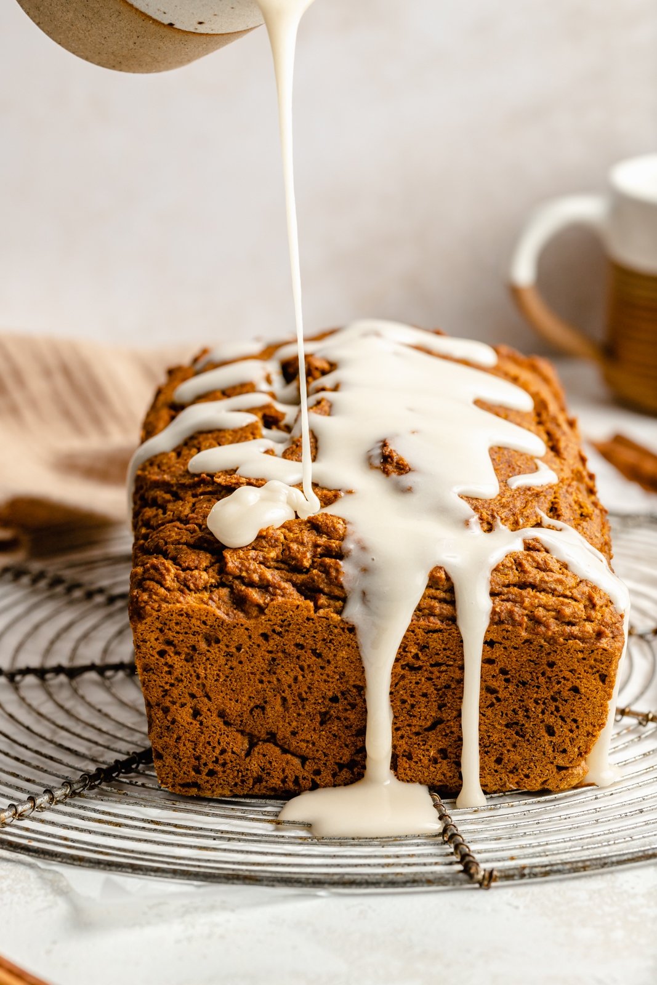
the mug handle-the loaf of bread located at [303, 658] closer to camera: the loaf of bread
gripper opening for the mug handle: 4 cm
the loaf of bread located at [303, 658]_width: 12 cm
